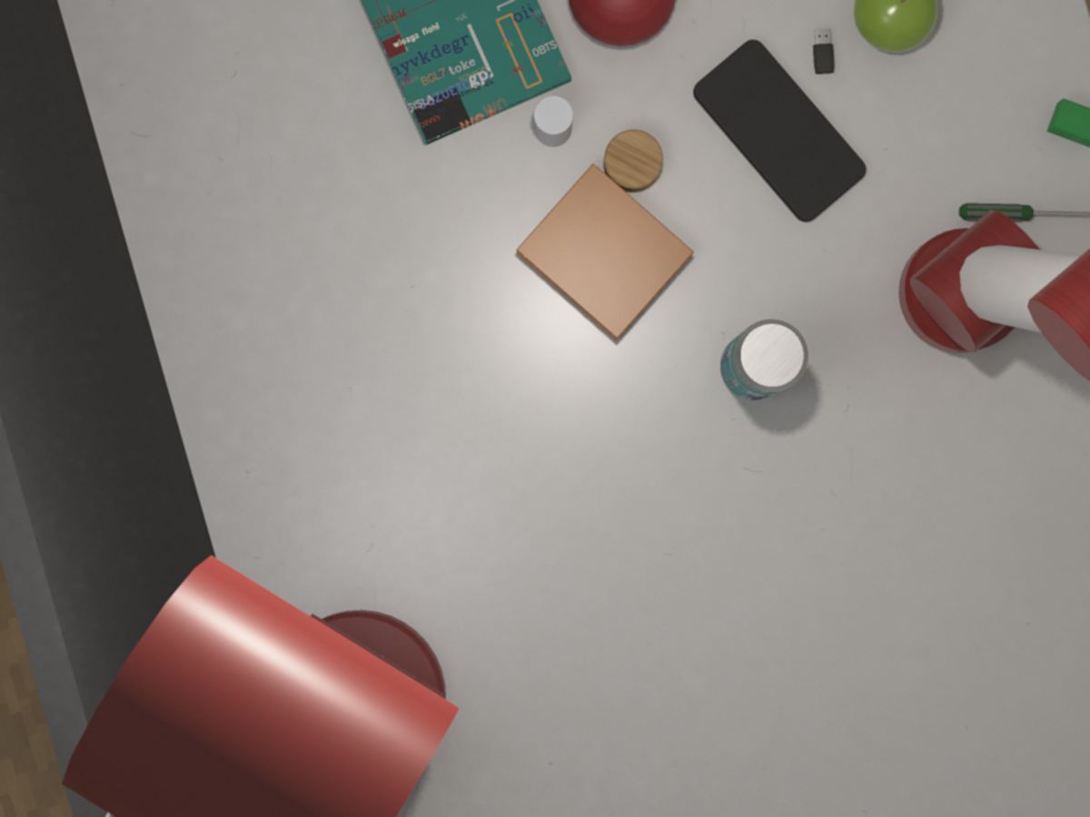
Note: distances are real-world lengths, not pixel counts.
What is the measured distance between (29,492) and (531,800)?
2.088 ft

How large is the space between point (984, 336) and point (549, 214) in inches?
13.47

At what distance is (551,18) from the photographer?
1.637 meters

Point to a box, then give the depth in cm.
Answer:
[604, 251], 160.1 cm

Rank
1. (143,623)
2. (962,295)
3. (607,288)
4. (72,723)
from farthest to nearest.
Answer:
(607,288) > (962,295) > (143,623) > (72,723)

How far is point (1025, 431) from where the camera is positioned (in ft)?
5.326

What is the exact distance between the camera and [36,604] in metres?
1.075

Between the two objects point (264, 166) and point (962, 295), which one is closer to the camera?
point (962, 295)

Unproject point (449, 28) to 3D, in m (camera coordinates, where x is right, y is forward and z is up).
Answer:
(-0.075, 1.621, 0.297)

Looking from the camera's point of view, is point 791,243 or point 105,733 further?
point 791,243

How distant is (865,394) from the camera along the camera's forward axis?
162.4 centimetres

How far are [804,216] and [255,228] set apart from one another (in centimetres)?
43.0

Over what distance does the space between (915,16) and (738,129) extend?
0.159 metres

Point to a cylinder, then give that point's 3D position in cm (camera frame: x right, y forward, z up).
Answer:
[633, 160], at (6.8, 160.6, 19.2)

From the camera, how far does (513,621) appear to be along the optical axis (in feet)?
5.306

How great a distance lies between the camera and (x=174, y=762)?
738mm

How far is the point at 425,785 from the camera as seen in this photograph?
161.2 centimetres

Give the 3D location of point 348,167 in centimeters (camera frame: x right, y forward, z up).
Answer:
(-15.5, 163.2, 18.9)

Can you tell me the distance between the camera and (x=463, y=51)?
5.316ft
